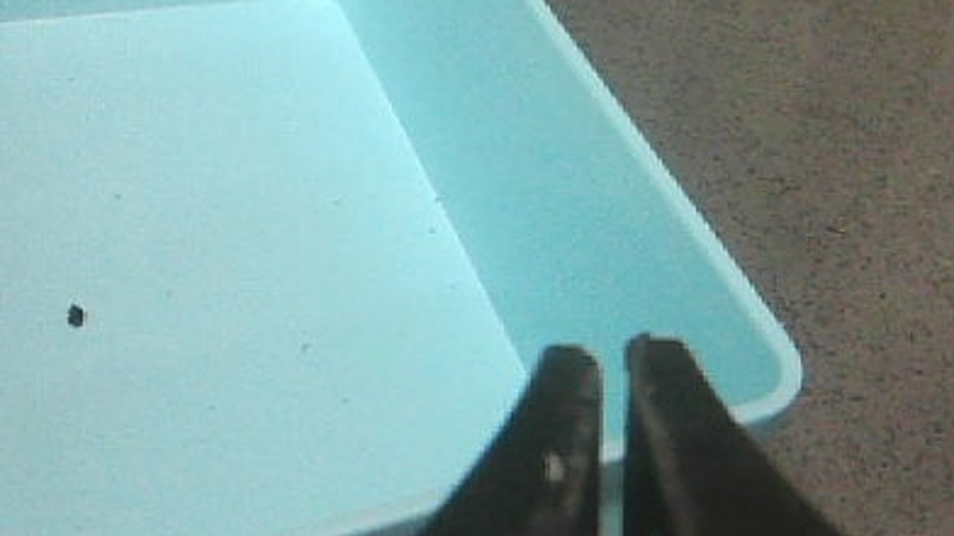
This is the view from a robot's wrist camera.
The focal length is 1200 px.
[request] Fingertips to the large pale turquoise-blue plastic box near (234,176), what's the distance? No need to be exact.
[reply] 29cm, roughly.
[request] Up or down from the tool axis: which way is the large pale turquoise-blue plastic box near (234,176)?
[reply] The gripper should go down.
